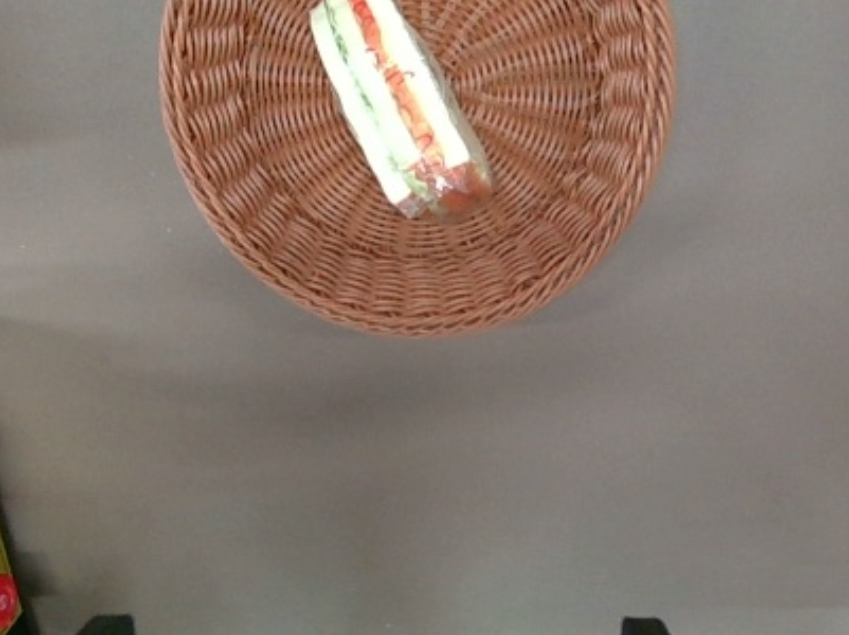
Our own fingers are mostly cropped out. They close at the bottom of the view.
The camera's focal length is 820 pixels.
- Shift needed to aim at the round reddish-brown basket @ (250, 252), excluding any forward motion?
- Adjust 0.105 m left and 0.064 m up.
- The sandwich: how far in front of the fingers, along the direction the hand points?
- Still 0.289 m.
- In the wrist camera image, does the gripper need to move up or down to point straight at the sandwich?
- Head up to aim at the sandwich.
